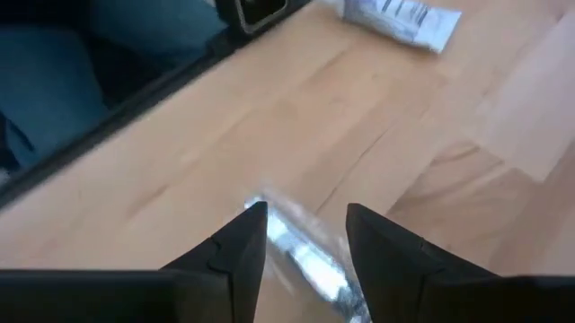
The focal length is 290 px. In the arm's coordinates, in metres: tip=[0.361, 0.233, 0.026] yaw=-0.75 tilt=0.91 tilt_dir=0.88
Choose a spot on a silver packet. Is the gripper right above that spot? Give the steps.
Silver packet: at (309, 251)
Spot straight below the gripper: (313, 241)
Gap right in the image ≈ -0.002 m
Gap up in the image ≈ -0.005 m
Image right, in the arm's axes = (cos(yaw), sin(yaw)) = (cos(-0.75), sin(-0.75)) = (0.732, -0.682)
Image up, in the arm's axes = (-sin(yaw), cos(yaw)) = (0.682, 0.732)
Move = gap right × image right + gap up × image up = -0.002 × (0.732, -0.682) + (-0.005) × (0.682, 0.732) = (-0.005, -0.002) m
Goal = tip + move = (0.361, 0.233) + (-0.005, -0.002) = (0.356, 0.231) m
Distance to move = √((-0.005)² + (-0.002)²) = 0.005 m
Lined up (within 0.02 m)? 0.005 < 0.02, so yes
